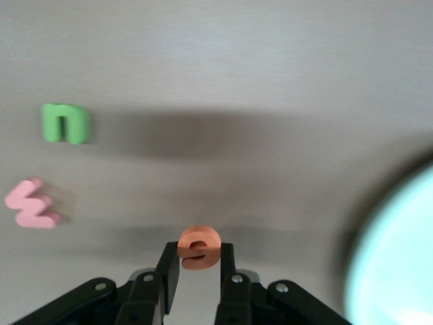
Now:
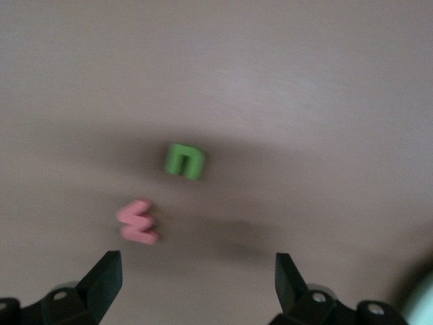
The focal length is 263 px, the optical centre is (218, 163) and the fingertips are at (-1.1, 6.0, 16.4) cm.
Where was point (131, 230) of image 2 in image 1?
[27, 216]
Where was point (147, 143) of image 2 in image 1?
[16, 109]
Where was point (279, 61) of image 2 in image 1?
out of view
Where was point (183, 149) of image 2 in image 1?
[56, 109]
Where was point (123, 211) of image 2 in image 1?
[12, 195]
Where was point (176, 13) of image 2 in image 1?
out of view
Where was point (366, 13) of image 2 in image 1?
out of view
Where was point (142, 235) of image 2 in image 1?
[41, 219]
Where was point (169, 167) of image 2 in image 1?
[46, 134]
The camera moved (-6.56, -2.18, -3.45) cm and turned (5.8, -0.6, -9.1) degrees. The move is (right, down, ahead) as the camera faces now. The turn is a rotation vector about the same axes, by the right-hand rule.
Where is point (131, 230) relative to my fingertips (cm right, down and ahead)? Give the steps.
Same point in image 1: (27, 216)
Lens distortion: small
With the camera's turn undone = (27, 216) rotated by (-5.8, 0.6, 9.1) degrees = (19, 212)
Shift in x = 19 − 131 = -112 px
Pixels from centre = 19 − 218 = -199 px
Depth = (focal length × move right − pixels from centre × move ahead) / shift = (263 × (-6.56) − (-199) × (-3.45)) / (-112) = (-1725.28 − 686.55) / (-112) = -2411.83 / (-112) = 21.5 cm
Right of the camera = (x − centre x) × depth / focal length = (131 − 218) × 21.5 / 263 = -7.1 cm
Down from the camera = (y − centre y) × depth / focal length = (230 − 163) × 21.5 / 263 = 5.5 cm
From the fingertips = (right, down, depth) − fingertips = (-7.1, 5.5, 21.5) − (-1.1, 6.0, 16.4) = (-6.0, -0.5, 5.1) cm
If I closed now, would that point be between the fingertips? no
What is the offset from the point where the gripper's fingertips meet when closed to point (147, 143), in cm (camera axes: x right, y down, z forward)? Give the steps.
Same point in image 1: (16, 109)
Lens distortion: small
With the camera's turn undone = (16, 109) rotated by (-5.8, 0.6, 9.1) degrees = (33, 107)
Shift in x = 33 − 147 = -114 px
Pixels from centre = 33 − 218 = -185 px
Depth = (focal length × move right − pixels from centre × move ahead) / shift = (263 × (-6.56) − (-185) × (-3.45)) / (-114) = (-1725.28 − 638.25) / (-114) = -2363.53 / (-114) = 20.7 cm
Right of the camera = (x − centre x) × depth / focal length = (147 − 218) × 20.7 / 263 = -5.6 cm
Down from the camera = (y − centre y) × depth / focal length = (143 − 163) × 20.7 / 263 = -1.6 cm
From the fingertips = (right, down, depth) − fingertips = (-5.6, -1.6, 20.7) − (-1.1, 6.0, 16.4) = (-4.5, -7.6, 4.3) cm
If I closed now, would that point be between the fingertips? no
